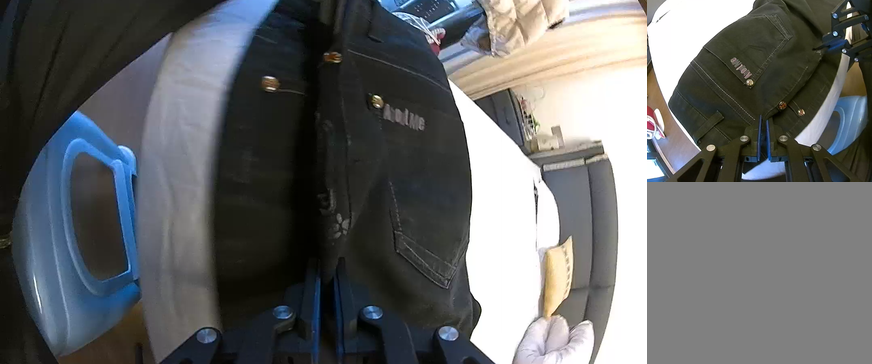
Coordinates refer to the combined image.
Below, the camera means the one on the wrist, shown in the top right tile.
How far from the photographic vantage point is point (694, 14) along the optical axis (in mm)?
338

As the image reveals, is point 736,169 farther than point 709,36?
No

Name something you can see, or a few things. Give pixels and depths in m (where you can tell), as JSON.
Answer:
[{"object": "white bed", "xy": [700, 21], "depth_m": 0.293}, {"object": "red shoe", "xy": [647, 116]}]

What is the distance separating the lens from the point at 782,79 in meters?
0.15

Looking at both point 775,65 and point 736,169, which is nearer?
point 736,169

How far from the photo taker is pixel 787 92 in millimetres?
149

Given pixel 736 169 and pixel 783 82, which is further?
pixel 783 82

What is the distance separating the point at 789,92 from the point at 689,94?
0.470 feet

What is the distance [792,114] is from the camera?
147mm

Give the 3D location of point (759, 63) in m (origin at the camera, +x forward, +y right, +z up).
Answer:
(0.154, 0.000, 0.041)

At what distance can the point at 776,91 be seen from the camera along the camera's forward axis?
0.15 metres

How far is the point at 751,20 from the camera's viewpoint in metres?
0.16

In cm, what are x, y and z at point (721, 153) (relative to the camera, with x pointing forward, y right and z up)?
(6.6, -2.8, -4.6)

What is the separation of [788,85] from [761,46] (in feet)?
0.24

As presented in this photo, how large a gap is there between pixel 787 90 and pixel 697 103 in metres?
0.13

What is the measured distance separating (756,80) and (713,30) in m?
0.23

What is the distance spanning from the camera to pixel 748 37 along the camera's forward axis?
158 mm

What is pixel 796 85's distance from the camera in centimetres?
15.2
